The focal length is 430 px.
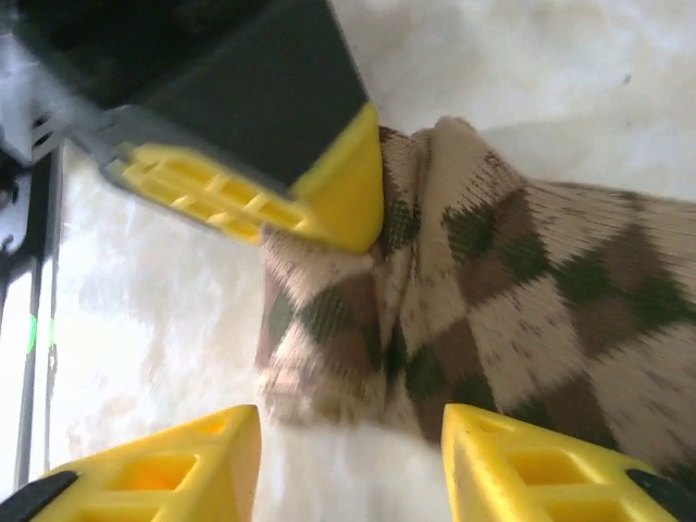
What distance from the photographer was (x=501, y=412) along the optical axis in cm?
10.4

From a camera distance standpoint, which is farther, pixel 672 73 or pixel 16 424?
pixel 16 424

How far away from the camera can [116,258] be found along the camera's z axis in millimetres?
209

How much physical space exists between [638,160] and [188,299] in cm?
16.5

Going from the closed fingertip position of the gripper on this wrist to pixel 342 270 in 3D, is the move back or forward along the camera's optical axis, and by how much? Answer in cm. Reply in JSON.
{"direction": "forward", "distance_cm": 2.0}

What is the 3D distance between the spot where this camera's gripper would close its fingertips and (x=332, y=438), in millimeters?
42

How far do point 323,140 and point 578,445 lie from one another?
0.079 metres

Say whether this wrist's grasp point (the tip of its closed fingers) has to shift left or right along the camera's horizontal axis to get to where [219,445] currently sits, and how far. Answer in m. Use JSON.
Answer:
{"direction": "left", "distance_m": 0.023}

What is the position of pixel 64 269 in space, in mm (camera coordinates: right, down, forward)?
(-151, 2, 226)

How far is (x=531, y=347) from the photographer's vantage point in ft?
0.349

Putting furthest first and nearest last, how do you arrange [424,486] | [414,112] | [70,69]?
1. [414,112]
2. [424,486]
3. [70,69]

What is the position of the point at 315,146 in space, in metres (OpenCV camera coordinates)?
(-0.007, -0.027, 0.098)

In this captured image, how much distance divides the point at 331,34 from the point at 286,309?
6.8cm

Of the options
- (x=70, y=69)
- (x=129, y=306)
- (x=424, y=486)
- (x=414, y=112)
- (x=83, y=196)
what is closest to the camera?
(x=70, y=69)

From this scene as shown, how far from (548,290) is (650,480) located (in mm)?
53

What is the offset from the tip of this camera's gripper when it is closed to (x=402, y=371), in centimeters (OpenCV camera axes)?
(1.5, -0.5, 2.8)

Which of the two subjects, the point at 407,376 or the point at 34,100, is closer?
the point at 34,100

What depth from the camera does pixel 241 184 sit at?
0.307 feet

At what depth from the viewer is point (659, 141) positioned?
0.119 m

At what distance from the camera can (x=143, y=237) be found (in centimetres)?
20.5

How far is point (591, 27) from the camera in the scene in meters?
0.140

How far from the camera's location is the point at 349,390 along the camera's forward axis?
0.348 feet

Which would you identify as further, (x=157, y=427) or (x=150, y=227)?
(x=150, y=227)

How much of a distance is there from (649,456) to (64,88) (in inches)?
5.33

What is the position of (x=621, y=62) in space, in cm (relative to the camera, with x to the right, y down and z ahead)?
(8.5, -6.3, 13.2)

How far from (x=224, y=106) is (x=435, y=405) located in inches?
3.53

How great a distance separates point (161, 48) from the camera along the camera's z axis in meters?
0.083
